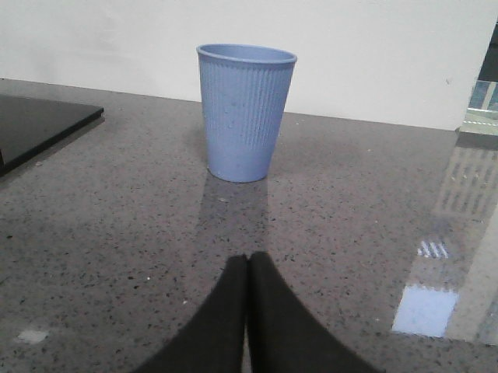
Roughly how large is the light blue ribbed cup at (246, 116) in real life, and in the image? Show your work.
Physical size: about 12.4 cm
Opposite edges: (246, 45), (246, 182)
Size in the image = 182 - 45 = 137 px
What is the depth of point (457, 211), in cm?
32.8
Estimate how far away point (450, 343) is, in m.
0.197
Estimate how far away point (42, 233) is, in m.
0.248
